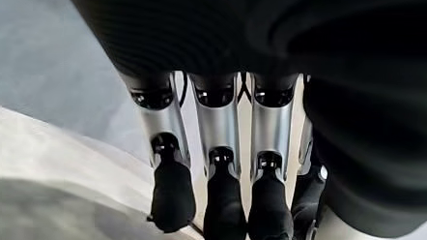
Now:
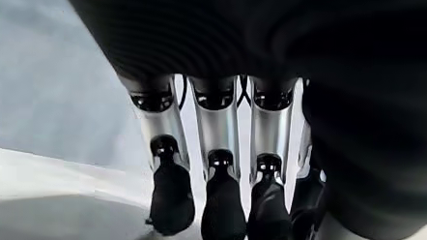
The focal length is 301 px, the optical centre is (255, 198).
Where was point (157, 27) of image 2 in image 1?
on the gripper
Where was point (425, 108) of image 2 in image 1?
on the gripper
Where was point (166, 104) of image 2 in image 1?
on the gripper
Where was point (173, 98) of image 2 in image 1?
on the gripper
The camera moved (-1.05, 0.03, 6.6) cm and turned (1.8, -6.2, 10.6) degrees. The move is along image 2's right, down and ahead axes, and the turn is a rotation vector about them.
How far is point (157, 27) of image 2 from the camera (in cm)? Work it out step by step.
Match in image 1: it moves with the camera, so can't triangulate
Depth by eye: about 5.2 cm
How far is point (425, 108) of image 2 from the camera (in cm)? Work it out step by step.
Match in image 1: it moves with the camera, so can't triangulate
Depth by eye: about 4.5 cm
